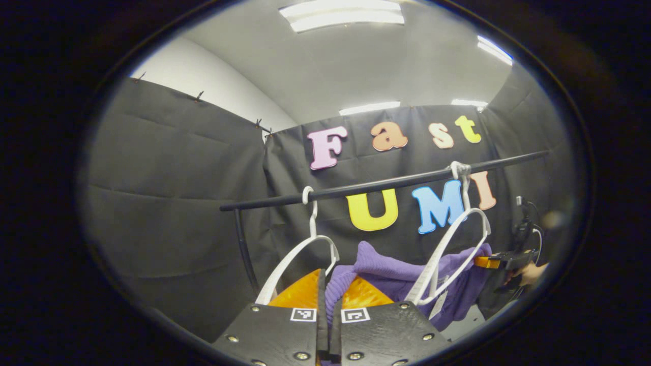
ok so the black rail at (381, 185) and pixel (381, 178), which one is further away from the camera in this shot pixel (381, 178)
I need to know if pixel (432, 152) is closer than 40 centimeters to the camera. no
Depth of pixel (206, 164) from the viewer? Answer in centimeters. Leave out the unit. 69.6
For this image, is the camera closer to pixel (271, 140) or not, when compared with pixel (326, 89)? yes
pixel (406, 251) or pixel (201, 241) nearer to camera pixel (201, 241)
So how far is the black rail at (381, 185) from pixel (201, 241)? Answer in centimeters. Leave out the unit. 79.6
